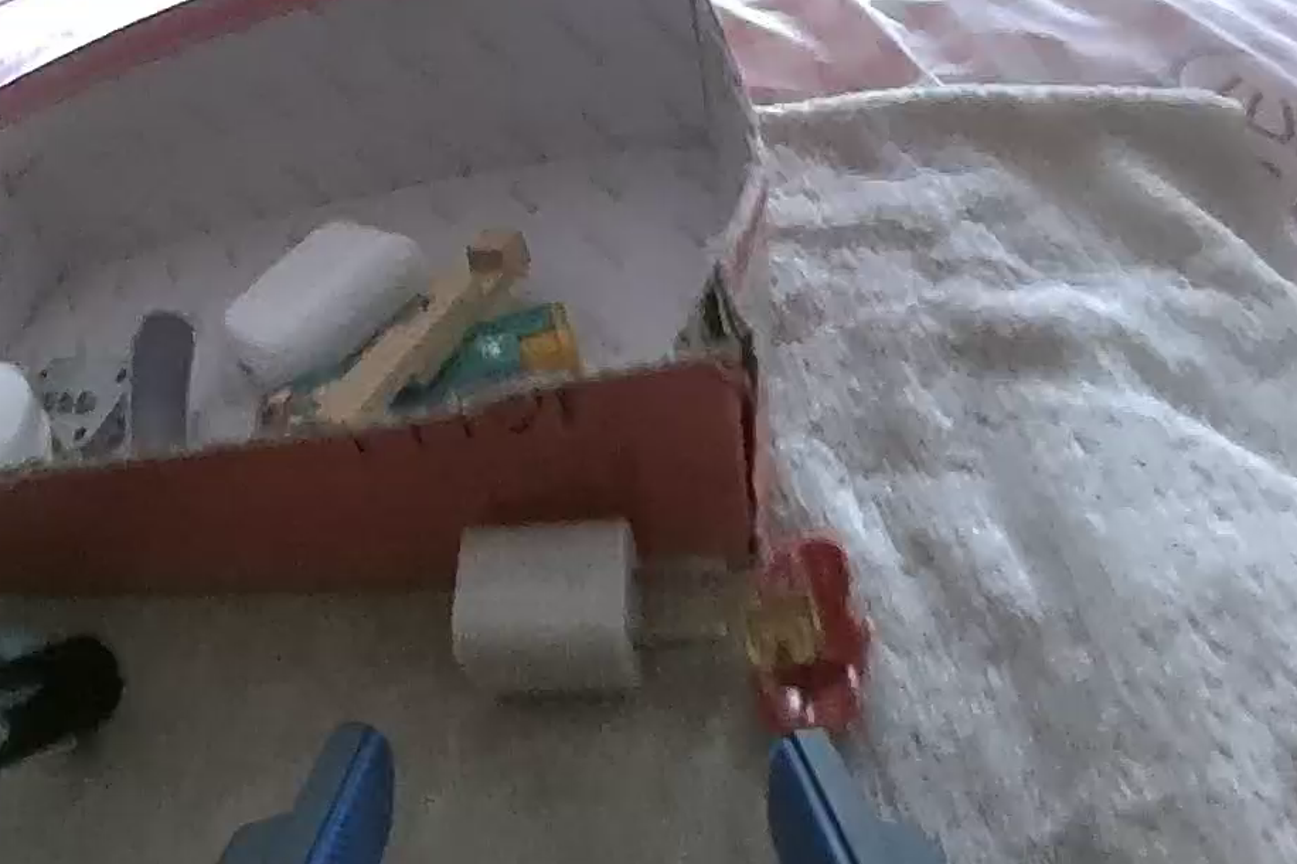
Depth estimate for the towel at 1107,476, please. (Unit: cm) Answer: 15 centimeters.
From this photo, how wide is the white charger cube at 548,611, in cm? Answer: 3 centimeters.
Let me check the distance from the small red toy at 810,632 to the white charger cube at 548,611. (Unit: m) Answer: 0.04 meters.
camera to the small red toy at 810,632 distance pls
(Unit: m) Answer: 0.14 meters.
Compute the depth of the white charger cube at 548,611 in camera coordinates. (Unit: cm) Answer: 14 centimeters.
